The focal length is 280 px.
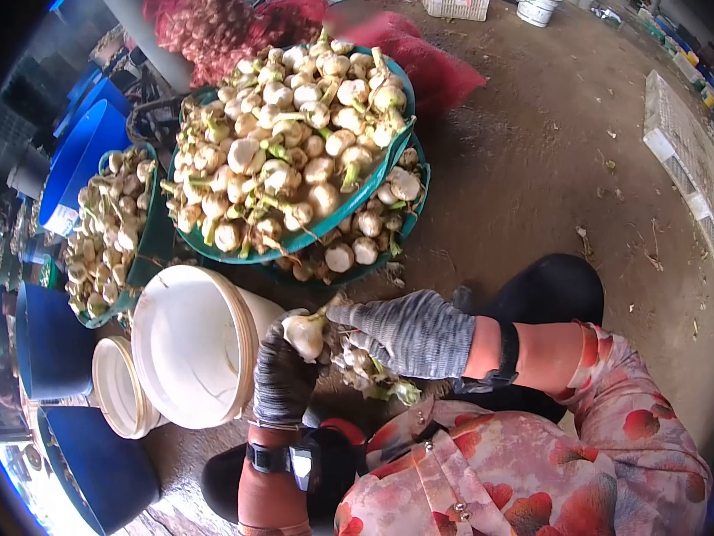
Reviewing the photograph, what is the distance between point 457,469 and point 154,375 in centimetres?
60.1

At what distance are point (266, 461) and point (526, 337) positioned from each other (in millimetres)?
324

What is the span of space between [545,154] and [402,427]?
0.994 meters

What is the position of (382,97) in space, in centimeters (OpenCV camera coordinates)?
(3.7, -28.3, 39.0)

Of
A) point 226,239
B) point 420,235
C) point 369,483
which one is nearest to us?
point 369,483

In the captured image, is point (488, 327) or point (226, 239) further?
point (226, 239)

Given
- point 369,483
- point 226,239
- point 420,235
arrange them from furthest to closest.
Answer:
point 420,235 → point 226,239 → point 369,483

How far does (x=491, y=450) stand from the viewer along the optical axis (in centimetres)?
20.1

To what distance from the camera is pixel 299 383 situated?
31.6cm

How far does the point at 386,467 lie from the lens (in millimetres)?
249

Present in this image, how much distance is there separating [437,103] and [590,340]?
2.770ft

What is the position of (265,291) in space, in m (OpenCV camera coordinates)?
(-0.304, 0.077, 0.871)

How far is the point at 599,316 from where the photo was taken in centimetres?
27.4

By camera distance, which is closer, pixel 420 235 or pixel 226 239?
pixel 226 239

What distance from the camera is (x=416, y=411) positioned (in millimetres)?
373

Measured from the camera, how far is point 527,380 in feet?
0.756

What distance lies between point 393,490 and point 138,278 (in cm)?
62.5

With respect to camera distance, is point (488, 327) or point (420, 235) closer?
point (488, 327)

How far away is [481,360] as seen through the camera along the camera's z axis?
24.0 cm

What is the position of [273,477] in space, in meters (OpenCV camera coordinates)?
(-0.106, 0.250, 0.249)

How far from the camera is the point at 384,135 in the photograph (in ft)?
1.372

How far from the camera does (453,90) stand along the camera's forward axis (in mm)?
723

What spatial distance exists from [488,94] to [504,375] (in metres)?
1.081
